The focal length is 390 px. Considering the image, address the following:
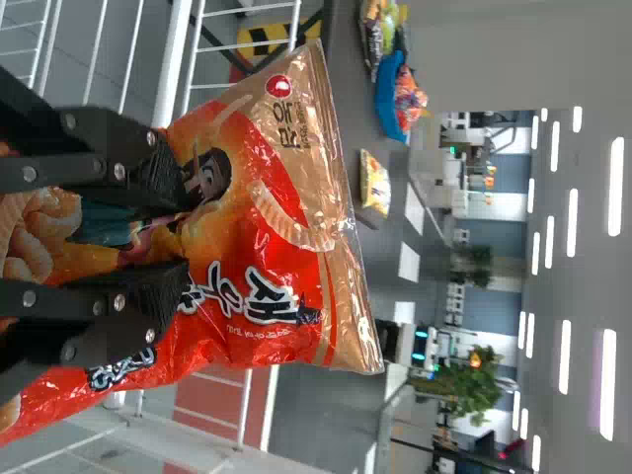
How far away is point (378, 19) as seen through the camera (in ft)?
3.867

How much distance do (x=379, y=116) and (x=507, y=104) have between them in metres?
0.934

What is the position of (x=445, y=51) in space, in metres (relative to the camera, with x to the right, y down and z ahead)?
(0.531, -0.777, 1.637)

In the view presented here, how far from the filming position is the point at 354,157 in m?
1.245

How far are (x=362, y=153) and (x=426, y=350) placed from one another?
3903 millimetres

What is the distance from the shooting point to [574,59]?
1.582 meters

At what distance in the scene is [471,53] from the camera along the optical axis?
5.350 feet

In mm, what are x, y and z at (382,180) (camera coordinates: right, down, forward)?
(213, -187, 1334)

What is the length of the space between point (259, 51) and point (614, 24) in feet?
4.695

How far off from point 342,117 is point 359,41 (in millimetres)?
283

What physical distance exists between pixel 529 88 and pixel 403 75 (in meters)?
0.826

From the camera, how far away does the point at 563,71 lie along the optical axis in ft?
5.456

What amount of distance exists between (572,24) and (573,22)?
1.2 cm

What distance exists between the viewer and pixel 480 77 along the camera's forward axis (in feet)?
5.870

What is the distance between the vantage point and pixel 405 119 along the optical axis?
1.464 meters

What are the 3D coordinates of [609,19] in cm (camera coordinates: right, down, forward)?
(101.4, -75.8, 135.6)

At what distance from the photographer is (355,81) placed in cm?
120.4

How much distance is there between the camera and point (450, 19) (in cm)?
146.8
